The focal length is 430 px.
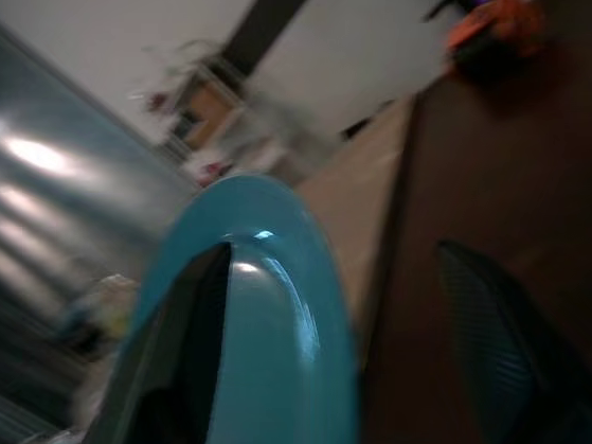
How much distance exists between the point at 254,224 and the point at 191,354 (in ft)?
0.417

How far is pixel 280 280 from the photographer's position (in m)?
0.182

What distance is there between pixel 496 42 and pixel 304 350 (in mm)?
422

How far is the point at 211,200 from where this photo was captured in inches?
8.86

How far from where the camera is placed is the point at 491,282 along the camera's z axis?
8.6 cm

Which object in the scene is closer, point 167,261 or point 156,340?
point 156,340

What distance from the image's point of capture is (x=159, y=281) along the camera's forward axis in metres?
0.249

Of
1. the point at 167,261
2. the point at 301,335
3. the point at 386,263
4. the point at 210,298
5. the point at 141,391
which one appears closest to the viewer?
the point at 141,391

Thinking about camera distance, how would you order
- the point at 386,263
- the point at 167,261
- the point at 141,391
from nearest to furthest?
the point at 141,391 < the point at 167,261 < the point at 386,263

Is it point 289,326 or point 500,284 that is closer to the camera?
point 500,284

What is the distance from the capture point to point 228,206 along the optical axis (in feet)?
0.705

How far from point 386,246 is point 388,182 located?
0.358 ft

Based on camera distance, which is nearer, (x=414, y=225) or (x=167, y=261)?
(x=167, y=261)

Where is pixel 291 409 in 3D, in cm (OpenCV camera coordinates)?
(-0.1, 6.4, 14.9)

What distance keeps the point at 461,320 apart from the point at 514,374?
0.022 metres

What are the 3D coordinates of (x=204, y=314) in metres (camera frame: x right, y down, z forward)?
(-0.017, 0.017, 0.082)

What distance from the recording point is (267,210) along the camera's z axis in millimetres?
186

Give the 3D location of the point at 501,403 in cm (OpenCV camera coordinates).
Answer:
(3.6, 3.1, 7.5)

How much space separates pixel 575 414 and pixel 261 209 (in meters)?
0.143

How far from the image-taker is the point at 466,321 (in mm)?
91

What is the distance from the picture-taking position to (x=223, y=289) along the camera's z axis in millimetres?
94

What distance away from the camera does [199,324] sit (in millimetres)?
79
